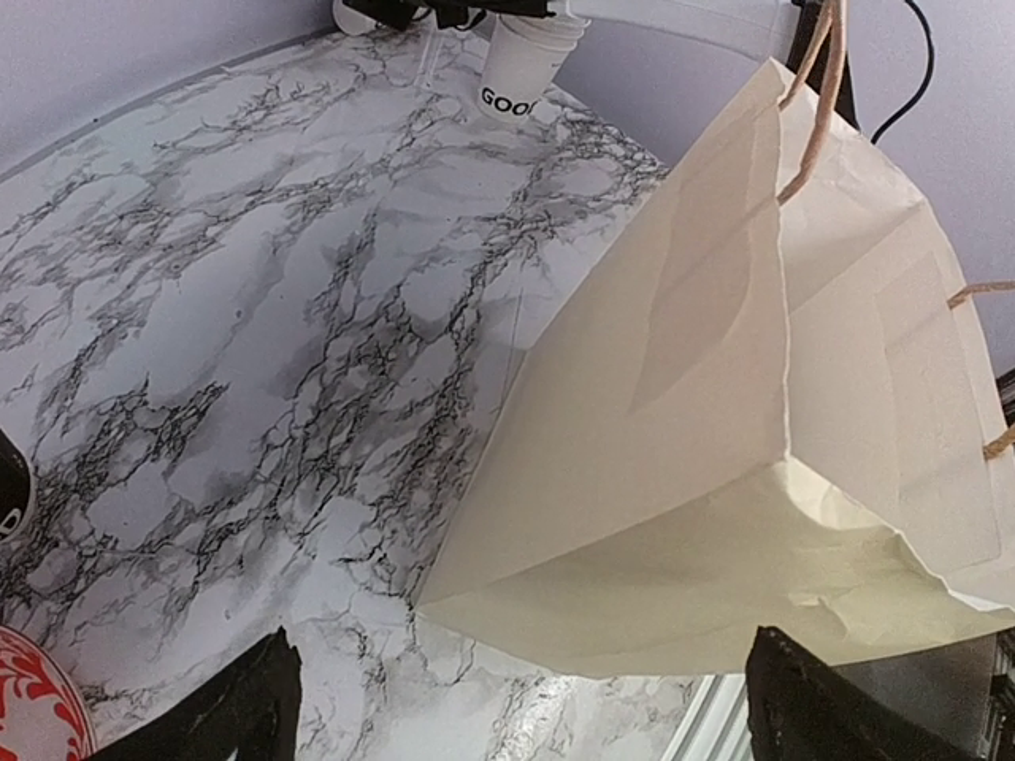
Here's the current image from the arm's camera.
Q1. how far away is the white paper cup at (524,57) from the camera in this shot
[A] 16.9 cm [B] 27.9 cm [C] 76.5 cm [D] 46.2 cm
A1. [D] 46.2 cm

